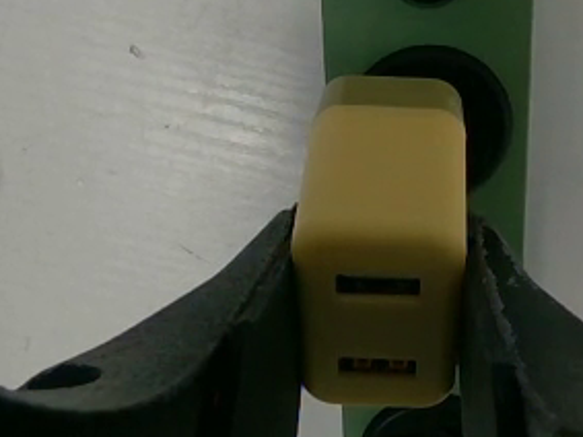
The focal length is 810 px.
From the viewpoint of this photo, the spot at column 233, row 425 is 8.7 centimeters away.
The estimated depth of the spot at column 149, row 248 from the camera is 22.8 centimeters.
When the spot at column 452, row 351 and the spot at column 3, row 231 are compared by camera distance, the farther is the spot at column 3, row 231.
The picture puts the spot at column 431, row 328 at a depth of 12.9 centimeters.
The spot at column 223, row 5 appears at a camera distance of 19.8 centimeters.
